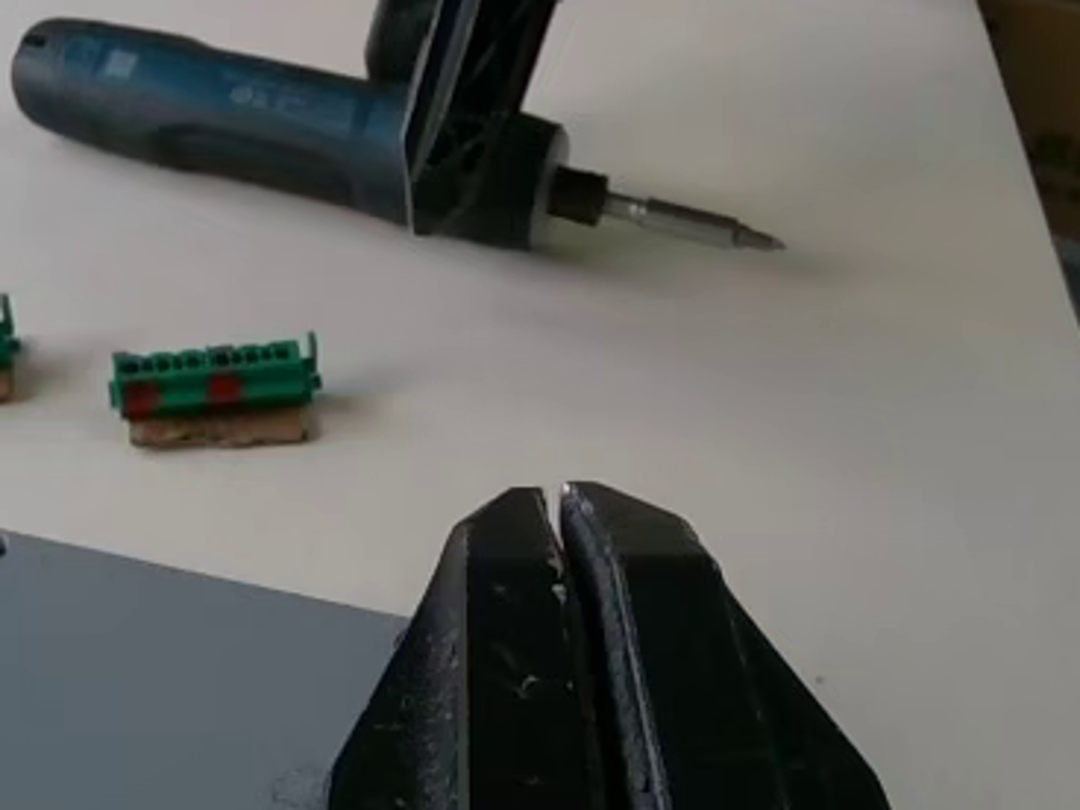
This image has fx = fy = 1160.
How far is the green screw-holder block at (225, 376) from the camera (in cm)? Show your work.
Real size ≈ 4.6 cm
Edge pixels: (109, 389), (316, 367)
Size in pixels = √((316 − 109)² + (389 − 367)²) = 208 px
Depth = focal length × real size ÷ size in pixels = 1160 × 4.6 ÷ 208 = 25.7 cm
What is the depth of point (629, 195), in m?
0.35
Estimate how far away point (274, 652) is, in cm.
14.9
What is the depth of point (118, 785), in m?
0.13
